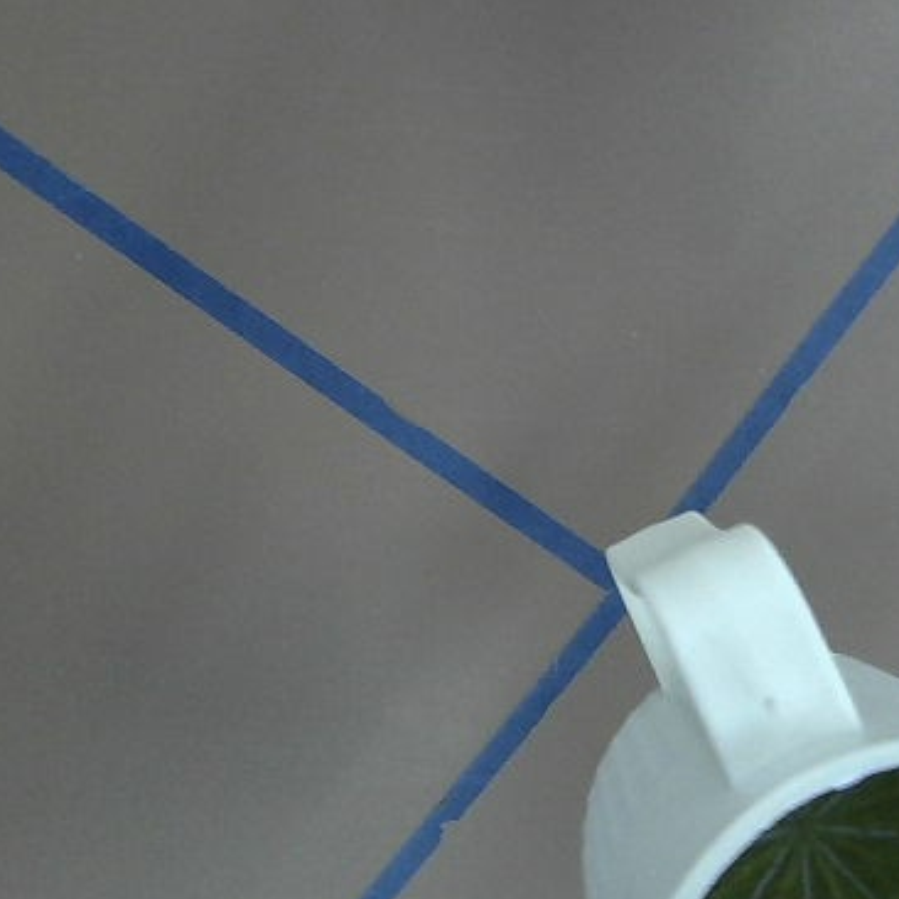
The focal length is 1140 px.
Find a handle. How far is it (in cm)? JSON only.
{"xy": [725, 627], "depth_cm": 15.3}
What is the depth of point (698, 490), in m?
0.371
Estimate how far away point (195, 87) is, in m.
0.326
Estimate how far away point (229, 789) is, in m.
0.374
